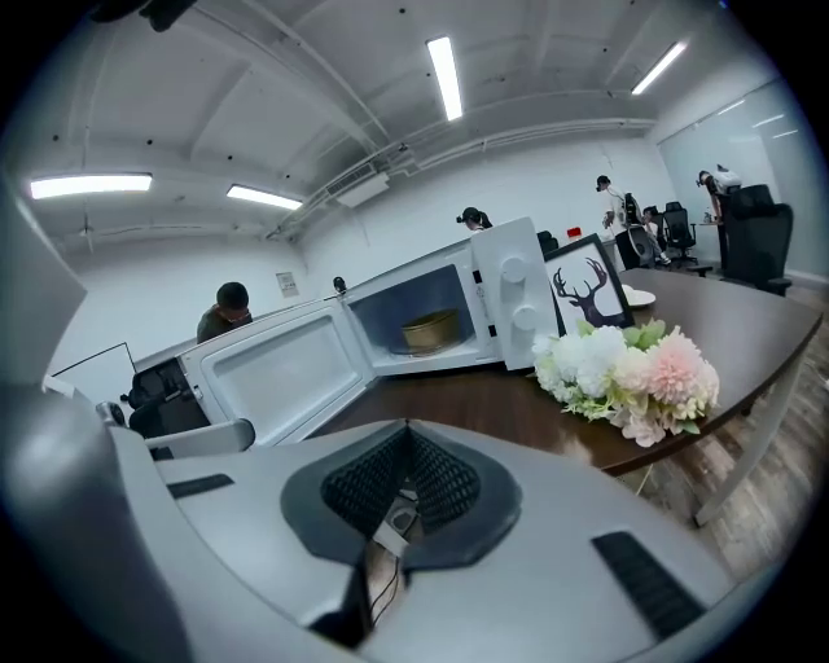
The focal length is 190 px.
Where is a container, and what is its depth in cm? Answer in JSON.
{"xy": [428, 332], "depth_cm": 47.9}
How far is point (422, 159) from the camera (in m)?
2.764
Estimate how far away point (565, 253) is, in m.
0.350
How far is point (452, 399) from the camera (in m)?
0.335
